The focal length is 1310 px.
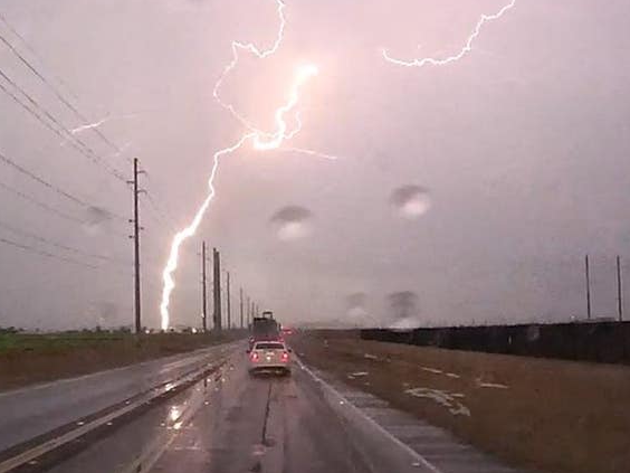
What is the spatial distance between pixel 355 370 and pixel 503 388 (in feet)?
72.5

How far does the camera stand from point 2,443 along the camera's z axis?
24215 millimetres

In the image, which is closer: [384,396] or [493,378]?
[384,396]

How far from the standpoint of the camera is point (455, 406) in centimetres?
3435

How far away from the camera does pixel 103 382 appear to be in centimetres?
5462

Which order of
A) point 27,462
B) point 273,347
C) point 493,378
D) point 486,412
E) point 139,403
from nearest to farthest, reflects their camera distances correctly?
1. point 27,462
2. point 486,412
3. point 139,403
4. point 493,378
5. point 273,347

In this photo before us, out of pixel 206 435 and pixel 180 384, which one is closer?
pixel 206 435

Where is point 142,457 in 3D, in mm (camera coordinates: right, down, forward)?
(-2789, 3573, 21176)

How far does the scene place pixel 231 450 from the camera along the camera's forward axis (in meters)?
23.0

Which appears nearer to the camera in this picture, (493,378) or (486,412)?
(486,412)

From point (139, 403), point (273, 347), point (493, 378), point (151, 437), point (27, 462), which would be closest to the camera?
point (27, 462)

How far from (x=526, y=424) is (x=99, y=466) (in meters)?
10.6

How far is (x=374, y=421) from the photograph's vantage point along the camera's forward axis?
99.6ft

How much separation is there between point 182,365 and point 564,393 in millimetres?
43677

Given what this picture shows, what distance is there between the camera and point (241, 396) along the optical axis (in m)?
41.9

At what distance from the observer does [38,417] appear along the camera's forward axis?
105 ft

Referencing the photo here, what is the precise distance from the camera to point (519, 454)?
72.0 ft

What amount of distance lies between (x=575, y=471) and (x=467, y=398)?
17.7 metres

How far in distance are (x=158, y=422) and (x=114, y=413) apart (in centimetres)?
373

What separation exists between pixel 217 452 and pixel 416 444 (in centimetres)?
375

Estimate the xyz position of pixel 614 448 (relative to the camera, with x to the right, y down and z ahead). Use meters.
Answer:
(4.84, 3.43, 21.41)

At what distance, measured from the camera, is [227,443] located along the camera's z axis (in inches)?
958

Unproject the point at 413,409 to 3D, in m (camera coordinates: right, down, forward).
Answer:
(2.58, 4.52, 34.41)
